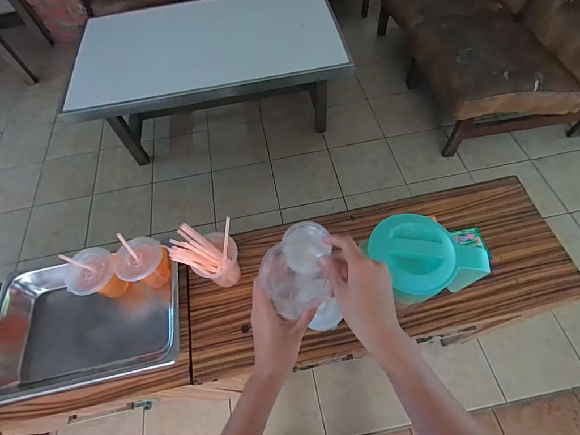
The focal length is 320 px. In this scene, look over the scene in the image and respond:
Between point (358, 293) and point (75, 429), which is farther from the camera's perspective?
point (75, 429)

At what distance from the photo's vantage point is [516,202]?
73.5cm

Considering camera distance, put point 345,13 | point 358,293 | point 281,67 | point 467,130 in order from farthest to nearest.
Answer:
point 345,13
point 281,67
point 467,130
point 358,293

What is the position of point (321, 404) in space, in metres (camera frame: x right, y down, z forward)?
(0.104, 0.618, 1.070)

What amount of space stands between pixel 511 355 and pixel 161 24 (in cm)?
197.9

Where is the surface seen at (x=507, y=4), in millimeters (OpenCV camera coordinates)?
(1079, -1059, 1606)

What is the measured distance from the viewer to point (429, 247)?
0.437m

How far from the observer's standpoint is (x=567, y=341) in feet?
3.604

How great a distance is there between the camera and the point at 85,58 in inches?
52.66

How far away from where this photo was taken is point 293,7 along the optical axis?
157.8cm

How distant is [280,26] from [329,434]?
1.768 m

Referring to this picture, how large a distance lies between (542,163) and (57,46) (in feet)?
9.794

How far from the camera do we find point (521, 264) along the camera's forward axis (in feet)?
2.171

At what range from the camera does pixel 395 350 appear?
0.312 m

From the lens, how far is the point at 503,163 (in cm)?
146.1

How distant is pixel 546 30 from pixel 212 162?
5.081 ft

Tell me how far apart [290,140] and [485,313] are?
1223mm

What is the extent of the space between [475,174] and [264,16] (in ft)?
4.189

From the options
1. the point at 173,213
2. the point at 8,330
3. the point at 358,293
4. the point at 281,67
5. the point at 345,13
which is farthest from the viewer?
the point at 345,13

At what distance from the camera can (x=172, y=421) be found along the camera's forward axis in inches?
42.68

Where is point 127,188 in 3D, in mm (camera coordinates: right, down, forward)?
(-791, -142, 1571)

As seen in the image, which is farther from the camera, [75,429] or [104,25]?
[104,25]

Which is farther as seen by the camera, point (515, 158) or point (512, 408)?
point (515, 158)
